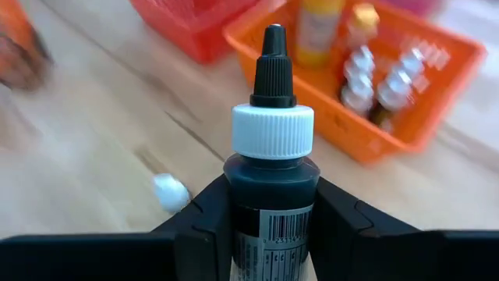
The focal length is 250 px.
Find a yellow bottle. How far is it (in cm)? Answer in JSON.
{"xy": [316, 12], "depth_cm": 19.5}
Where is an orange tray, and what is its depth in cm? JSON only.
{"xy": [454, 55], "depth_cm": 18.4}
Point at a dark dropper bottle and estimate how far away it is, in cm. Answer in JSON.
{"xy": [270, 172], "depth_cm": 7.9}
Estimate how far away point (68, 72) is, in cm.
26.4
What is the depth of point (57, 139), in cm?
22.5
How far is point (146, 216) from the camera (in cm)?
18.8
